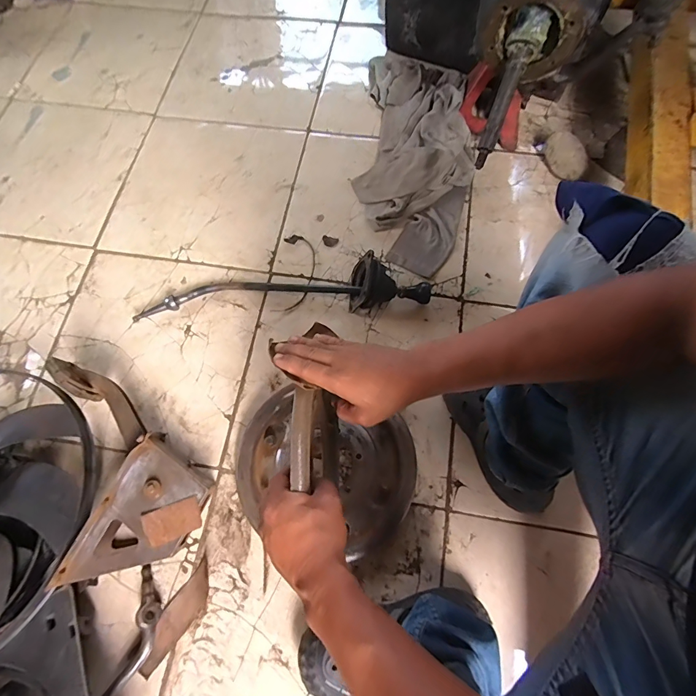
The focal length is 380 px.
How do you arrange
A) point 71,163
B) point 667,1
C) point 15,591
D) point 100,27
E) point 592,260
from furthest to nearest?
point 100,27, point 71,163, point 15,591, point 667,1, point 592,260

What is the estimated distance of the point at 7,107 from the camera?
0.924 m

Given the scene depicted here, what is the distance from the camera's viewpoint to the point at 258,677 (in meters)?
0.584

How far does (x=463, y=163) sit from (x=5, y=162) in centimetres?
103.4

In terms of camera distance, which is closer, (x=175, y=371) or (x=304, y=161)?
(x=175, y=371)

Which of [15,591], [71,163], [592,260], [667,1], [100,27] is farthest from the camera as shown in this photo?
[100,27]

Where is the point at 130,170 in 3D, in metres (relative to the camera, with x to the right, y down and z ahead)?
(-0.502, -0.410, 0.887)

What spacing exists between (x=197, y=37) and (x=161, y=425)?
1.005 metres

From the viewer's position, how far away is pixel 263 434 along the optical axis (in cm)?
68.1

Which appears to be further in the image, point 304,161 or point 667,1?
point 304,161

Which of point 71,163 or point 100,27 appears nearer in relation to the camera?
point 71,163

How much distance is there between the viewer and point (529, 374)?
1.105ft

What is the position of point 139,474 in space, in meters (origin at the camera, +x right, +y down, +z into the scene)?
(-0.334, 0.202, 0.615)

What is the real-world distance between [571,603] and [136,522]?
2.251ft

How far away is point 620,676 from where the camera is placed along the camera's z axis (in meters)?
0.285

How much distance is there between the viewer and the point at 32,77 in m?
0.950

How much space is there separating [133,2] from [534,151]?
112.2 cm

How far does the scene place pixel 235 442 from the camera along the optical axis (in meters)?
0.706

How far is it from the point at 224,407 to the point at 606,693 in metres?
0.631

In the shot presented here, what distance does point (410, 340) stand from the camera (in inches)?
29.56

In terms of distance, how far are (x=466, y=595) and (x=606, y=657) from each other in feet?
1.023

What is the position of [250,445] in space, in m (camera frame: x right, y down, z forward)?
(-0.170, 0.169, 0.667)

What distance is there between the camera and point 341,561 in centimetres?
32.8
